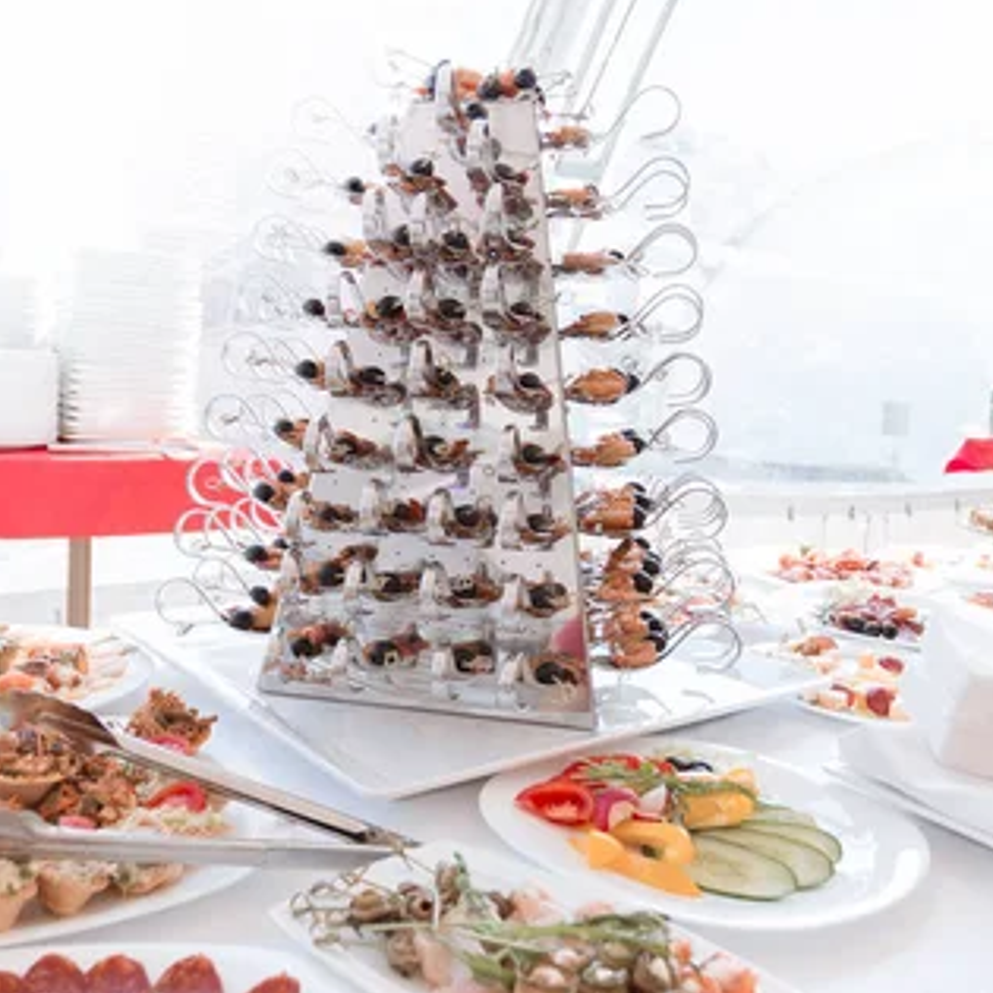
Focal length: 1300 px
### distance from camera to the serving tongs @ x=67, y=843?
72.3 cm

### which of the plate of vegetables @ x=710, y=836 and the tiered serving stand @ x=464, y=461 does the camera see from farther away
The tiered serving stand

